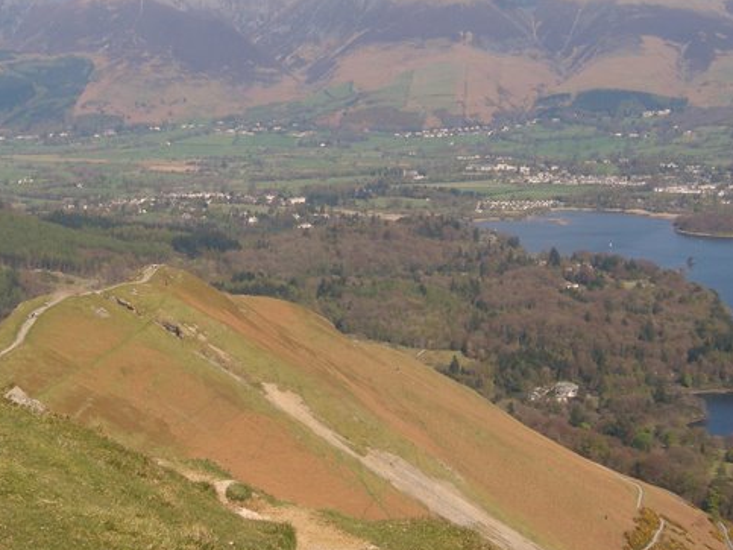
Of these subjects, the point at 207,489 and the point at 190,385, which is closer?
the point at 207,489

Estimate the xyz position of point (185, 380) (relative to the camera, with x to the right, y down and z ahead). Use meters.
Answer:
(-6.39, 3.74, 38.64)

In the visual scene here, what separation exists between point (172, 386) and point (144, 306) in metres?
9.11

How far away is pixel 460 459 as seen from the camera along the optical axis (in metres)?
47.1

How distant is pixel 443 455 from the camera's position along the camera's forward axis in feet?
152

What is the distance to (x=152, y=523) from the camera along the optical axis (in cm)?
1492

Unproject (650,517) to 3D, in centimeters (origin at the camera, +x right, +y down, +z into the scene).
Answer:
(1306, 1116, 5004)

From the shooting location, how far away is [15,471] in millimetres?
14970

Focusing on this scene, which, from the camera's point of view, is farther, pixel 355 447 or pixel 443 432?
pixel 443 432

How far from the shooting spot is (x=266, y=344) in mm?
48336

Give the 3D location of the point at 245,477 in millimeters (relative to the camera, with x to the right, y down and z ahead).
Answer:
(-3603, 6029, 32425)

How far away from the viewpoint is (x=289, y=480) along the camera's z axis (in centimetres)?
3407

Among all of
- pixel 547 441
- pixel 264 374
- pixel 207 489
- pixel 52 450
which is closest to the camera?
pixel 52 450

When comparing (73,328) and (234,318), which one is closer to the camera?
(73,328)

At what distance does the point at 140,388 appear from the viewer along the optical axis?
36839 millimetres

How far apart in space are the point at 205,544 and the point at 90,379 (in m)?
22.3

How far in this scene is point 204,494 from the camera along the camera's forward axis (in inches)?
828

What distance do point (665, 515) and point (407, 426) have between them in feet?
46.3

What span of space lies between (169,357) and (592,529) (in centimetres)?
1924

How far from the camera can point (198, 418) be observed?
36445 mm

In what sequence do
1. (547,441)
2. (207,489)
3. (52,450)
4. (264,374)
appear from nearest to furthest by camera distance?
(52,450)
(207,489)
(264,374)
(547,441)

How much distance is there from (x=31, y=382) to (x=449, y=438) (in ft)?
69.4

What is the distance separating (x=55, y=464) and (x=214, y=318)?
30522mm
